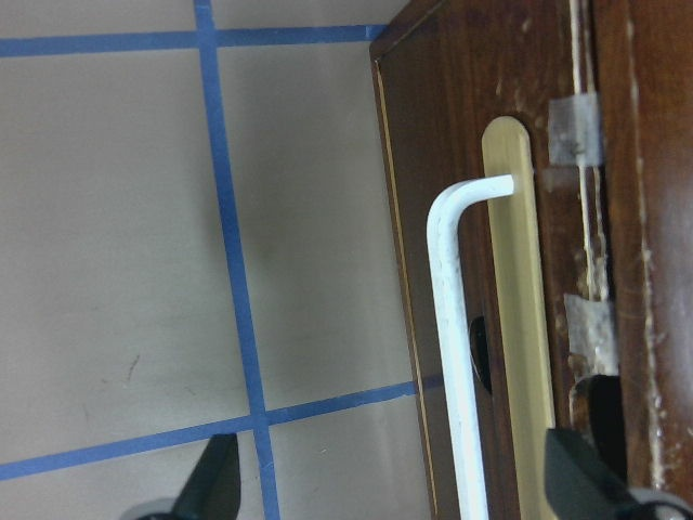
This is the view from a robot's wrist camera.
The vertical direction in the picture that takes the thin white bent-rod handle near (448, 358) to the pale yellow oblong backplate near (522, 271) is up.
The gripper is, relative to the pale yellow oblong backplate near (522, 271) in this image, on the left.
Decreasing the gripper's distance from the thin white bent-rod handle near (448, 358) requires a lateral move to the right.
